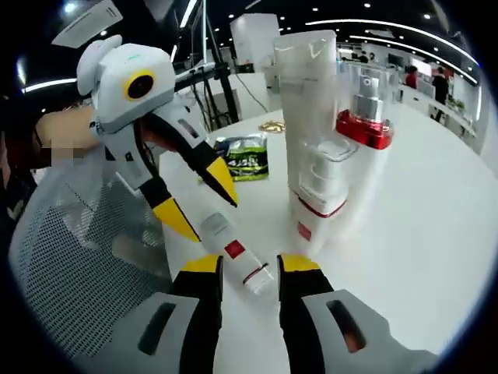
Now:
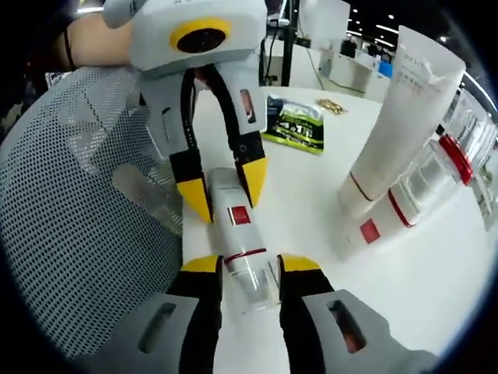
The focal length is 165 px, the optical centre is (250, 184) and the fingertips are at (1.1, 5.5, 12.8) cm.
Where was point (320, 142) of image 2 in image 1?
[265, 167]
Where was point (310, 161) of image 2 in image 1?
[261, 187]
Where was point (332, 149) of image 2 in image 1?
[278, 168]
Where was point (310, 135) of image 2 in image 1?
[256, 164]
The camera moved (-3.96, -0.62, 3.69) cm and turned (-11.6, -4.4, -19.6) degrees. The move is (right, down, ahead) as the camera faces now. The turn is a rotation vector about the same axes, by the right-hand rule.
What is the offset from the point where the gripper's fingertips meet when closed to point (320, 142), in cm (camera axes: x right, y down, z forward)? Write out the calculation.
Same point in image 1: (265, 167)
Lens distortion: too large to triangulate
Depth by eye ≈ 21.9 cm
Right of the camera ≈ 10.1 cm
Down from the camera ≈ -6.0 cm
From the fingertips = (right, down, depth) - fingertips = (10.1, -6.0, 21.9) - (1.1, 5.5, 12.8) = (9.0, -11.5, 9.1) cm
Between the fingers? no
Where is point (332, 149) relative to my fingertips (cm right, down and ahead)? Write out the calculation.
Same point in image 1: (278, 168)
Lens distortion: too large to triangulate
Depth by eye ≈ 21.5 cm
Right of the camera ≈ 12.0 cm
Down from the camera ≈ -5.0 cm
From the fingertips = (right, down, depth) - fingertips = (12.0, -5.0, 21.5) - (1.1, 5.5, 12.8) = (10.9, -10.5, 8.7) cm
Between the fingers? no
